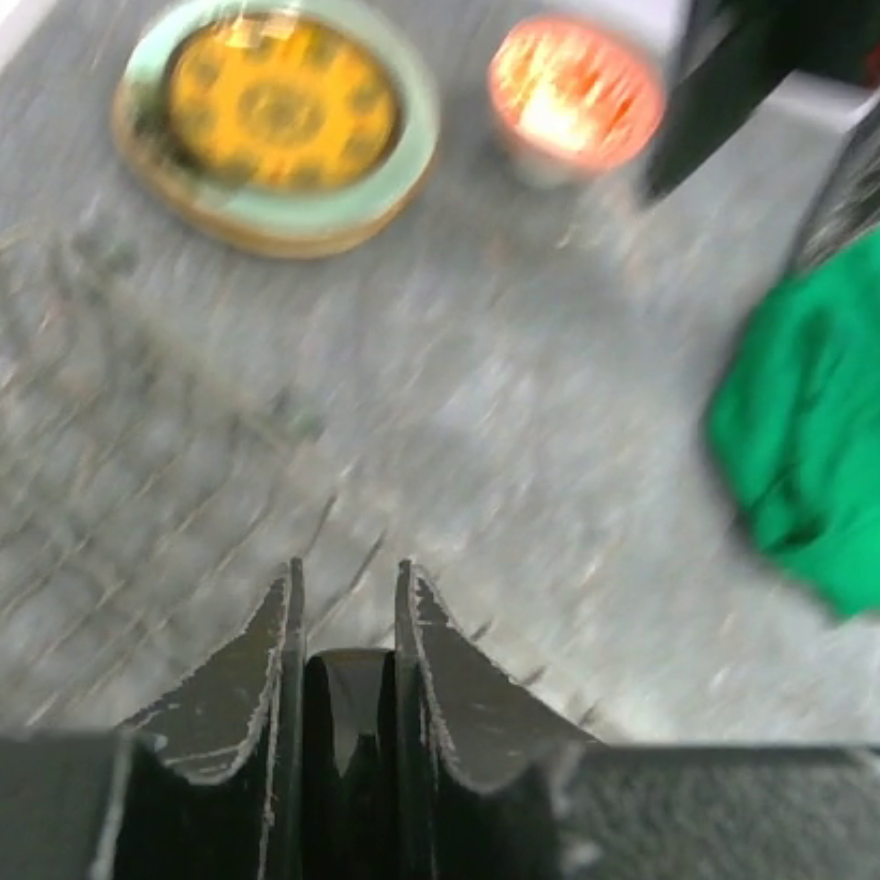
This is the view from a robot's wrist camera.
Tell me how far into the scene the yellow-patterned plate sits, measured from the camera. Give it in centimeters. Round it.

About 53 centimetres.

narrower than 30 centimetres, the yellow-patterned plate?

Yes.

